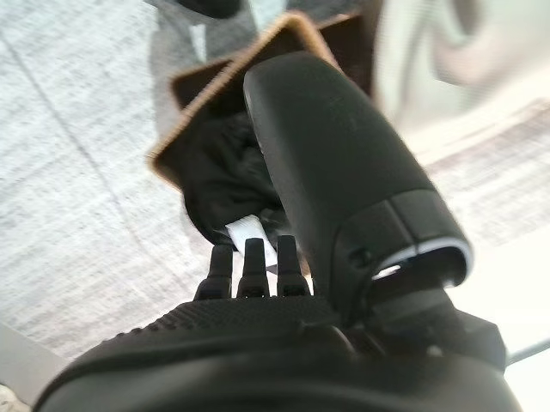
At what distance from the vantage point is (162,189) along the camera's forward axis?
728 mm

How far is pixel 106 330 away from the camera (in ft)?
3.22

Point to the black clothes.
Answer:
[220, 184]

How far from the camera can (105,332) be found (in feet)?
3.24
